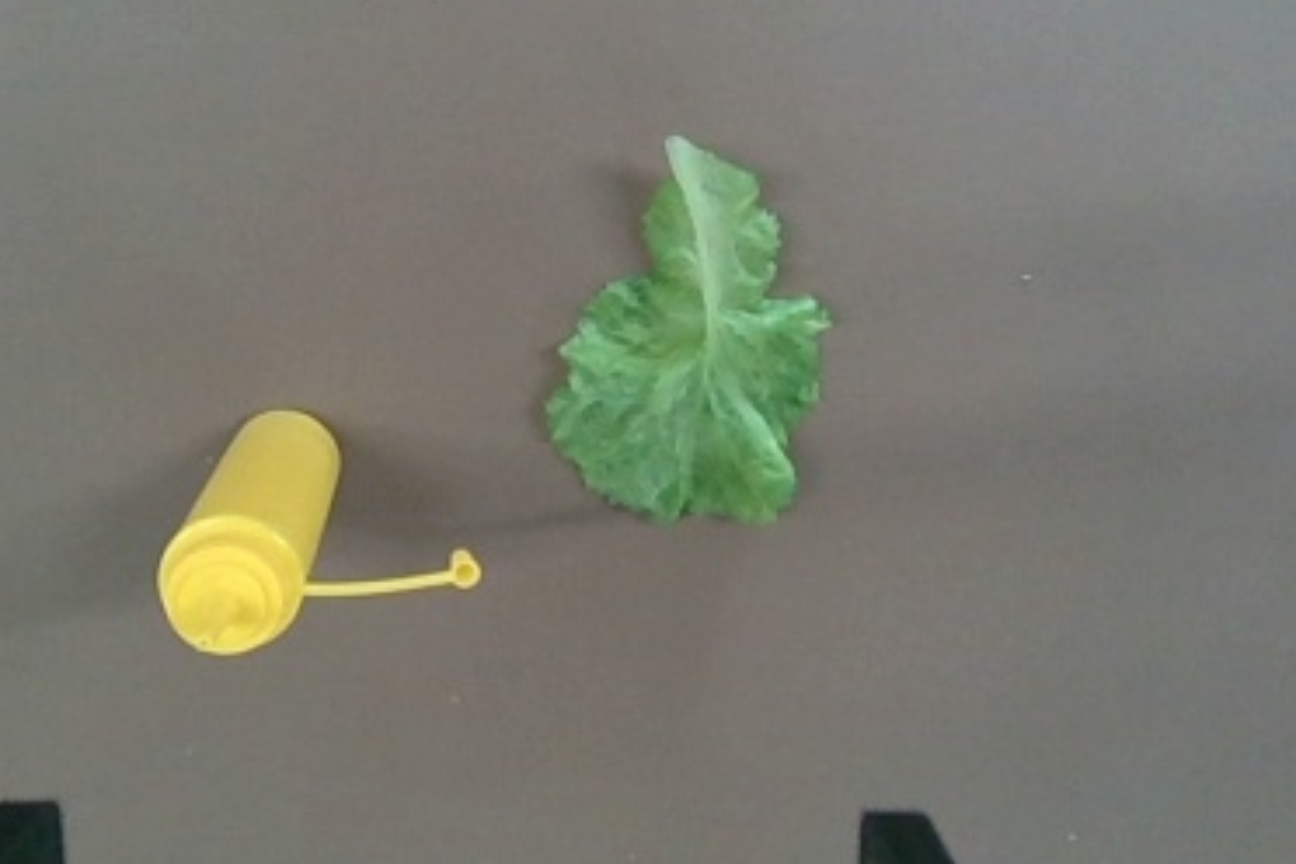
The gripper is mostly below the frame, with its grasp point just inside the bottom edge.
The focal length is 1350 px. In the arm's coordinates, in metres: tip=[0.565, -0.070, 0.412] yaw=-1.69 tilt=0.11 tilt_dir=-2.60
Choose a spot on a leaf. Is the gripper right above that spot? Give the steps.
Leaf: at (688, 388)
Where the gripper would land: (460, 294)
Error right in the picture ≈ 0.095 m
Error up in the picture ≈ -0.040 m
Picture right, in the arm's axes = (cos(yaw), sin(yaw)) = (cos(-1.69), sin(-1.69)) = (-0.119, -0.993)
Picture up, in the arm's axes = (-sin(yaw), cos(yaw)) = (0.993, -0.119)
Move = error right × picture right + error up × picture up = 0.095 × (-0.119, -0.993) + (-0.040) × (0.993, -0.119) = (-0.051, -0.090) m
Goal = tip + move = (0.565, -0.070) + (-0.051, -0.090) = (0.514, -0.160) m
Distance to move = √((-0.051)² + (-0.090)²) = 0.103 m
Lined up (within 0.02 m)? 0.103 ≥ 0.02, so no
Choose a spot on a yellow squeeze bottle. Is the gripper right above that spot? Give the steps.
Yellow squeeze bottle: at (242, 555)
Where the gripper would land: (460, 294)
Error right in the picture ≈ -0.071 m
Error up in the picture ≈ -0.060 m
Picture right, in the arm's axes = (cos(yaw), sin(yaw)) = (cos(-1.69), sin(-1.69)) = (-0.119, -0.993)
Picture up, in the arm's axes = (-sin(yaw), cos(yaw)) = (0.993, -0.119)
Move = error right × picture right + error up × picture up = -0.071 × (-0.119, -0.993) + (-0.060) × (0.993, -0.119) = (-0.051, 0.078) m
Goal = tip + move = (0.565, -0.070) + (-0.051, 0.078) = (0.514, 0.008) m
Distance to move = √((-0.051)² + 0.078²) = 0.093 m
Lined up (within 0.02 m)? 0.093 ≥ 0.02, so no
